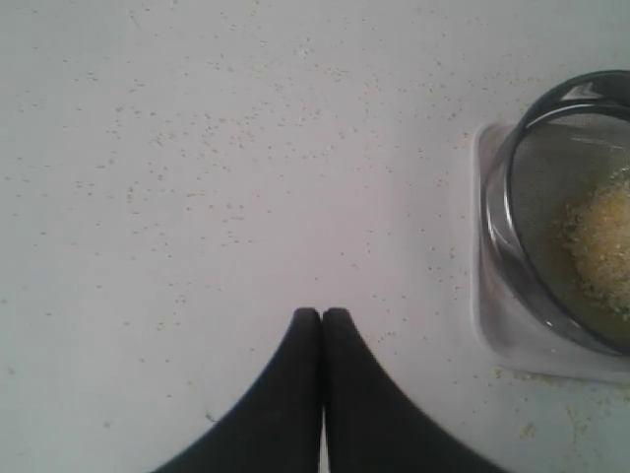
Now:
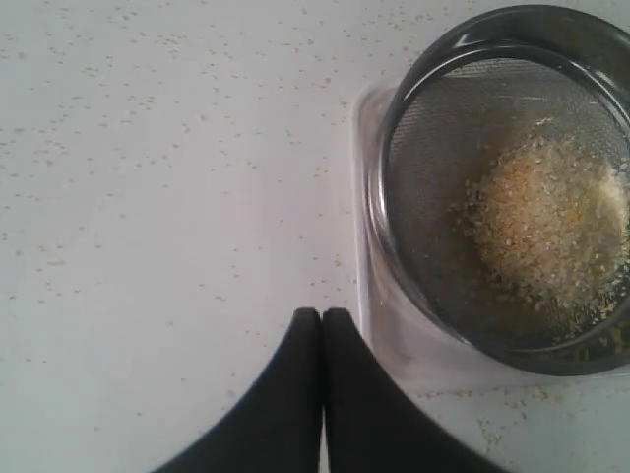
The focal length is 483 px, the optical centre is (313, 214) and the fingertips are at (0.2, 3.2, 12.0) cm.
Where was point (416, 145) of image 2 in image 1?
[525, 172]
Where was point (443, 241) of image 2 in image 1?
[544, 251]
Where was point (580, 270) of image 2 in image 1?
out of view
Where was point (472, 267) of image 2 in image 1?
[568, 275]
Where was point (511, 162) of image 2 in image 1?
[606, 195]
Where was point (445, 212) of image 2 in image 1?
[546, 228]
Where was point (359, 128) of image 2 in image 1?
[478, 153]
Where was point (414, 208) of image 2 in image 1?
[520, 221]
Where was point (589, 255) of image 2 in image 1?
out of view
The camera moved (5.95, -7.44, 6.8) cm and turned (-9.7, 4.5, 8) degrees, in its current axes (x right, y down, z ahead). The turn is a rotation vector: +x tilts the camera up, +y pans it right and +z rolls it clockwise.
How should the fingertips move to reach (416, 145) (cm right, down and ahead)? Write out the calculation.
Match in image 1: (525, 172)
Lens distortion: small
Without the rotation = (525, 172) rotated by (9.7, -4.5, -8) degrees = (474, 63)
Parallax in y = 63 - 145 = -82 px
Pixels from centre = 63 - 214 = -151 px
Depth = (focal length × move down - pixels from centre × move ahead) / parallax = (483 × (-7.44) - (-151) × 6.8) / (-82) = (-3593.52 - (-1026.8)) / (-82) = -2566.72 / (-82) = 31.3 cm
Right of the camera = (x - centre x) × depth / focal length = (416 - 313) × 31.3 / 483 = 6.7 cm
Down from the camera = (y - centre y) × depth / focal length = (145 - 214) × 31.3 / 483 = -4.5 cm
Offset = (right, down, depth) - fingertips = (6.7, -4.5, 31.3) - (0.2, 3.2, 12.0) = (6.5, -7.7, 19.3) cm
Between the fingers? no
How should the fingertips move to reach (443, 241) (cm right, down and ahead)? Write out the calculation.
Match in image 1: (544, 251)
Lens distortion: small
Without the rotation = (544, 251) rotated by (9.7, -4.5, -8) degrees = (498, 140)
Parallax in y = 140 - 241 = -101 px
Pixels from centre = 140 - 214 = -74 px
Depth = (focal length × move down - pixels from centre × move ahead) / parallax = (483 × (-7.44) - (-74) × 6.8) / (-101) = (-3593.52 - (-503.2)) / (-101) = -3090.32 / (-101) = 30.6 cm
Right of the camera = (x - centre x) × depth / focal length = (443 - 313) × 30.6 / 483 = 8.2 cm
Down from the camera = (y - centre y) × depth / focal length = (241 - 214) × 30.6 / 483 = 1.7 cm
Offset = (right, down, depth) - fingertips = (8.2, 1.7, 30.6) - (0.2, 3.2, 12.0) = (8.0, -1.5, 18.6) cm
Between the fingers? no
